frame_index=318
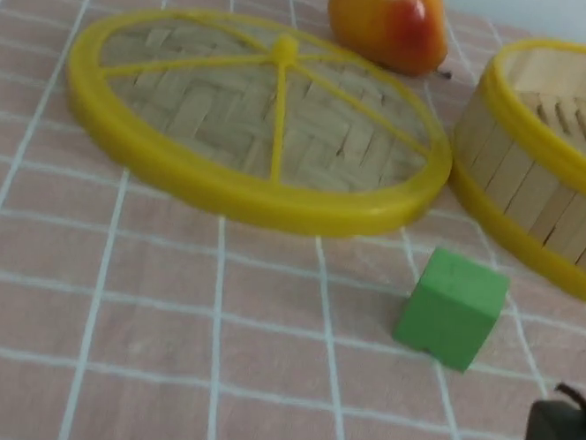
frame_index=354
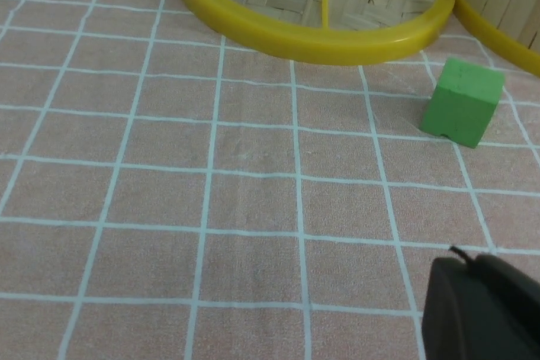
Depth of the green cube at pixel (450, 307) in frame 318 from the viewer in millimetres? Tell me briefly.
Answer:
The z-distance from the camera to the green cube at pixel (450, 307) in frame 318 is 328mm.
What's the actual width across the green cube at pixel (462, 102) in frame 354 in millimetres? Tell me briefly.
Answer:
To grasp the green cube at pixel (462, 102) in frame 354, the gripper must open about 35mm.
